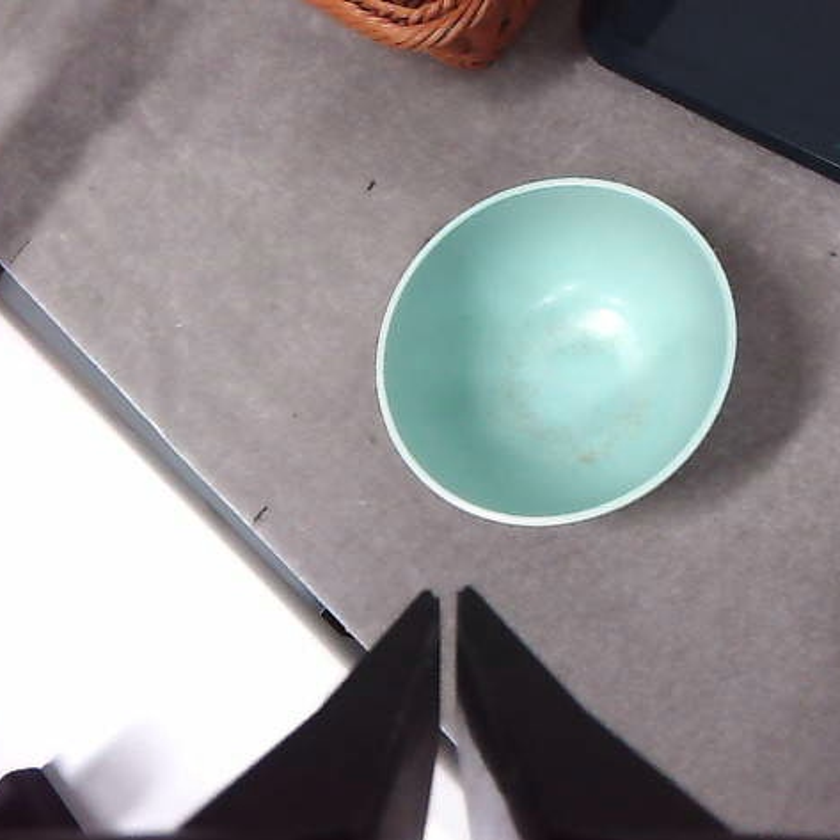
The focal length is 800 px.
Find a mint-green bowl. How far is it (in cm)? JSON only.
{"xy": [558, 336], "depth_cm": 31.6}
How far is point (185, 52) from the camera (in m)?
0.432
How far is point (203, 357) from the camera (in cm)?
37.8
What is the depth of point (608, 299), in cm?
30.1
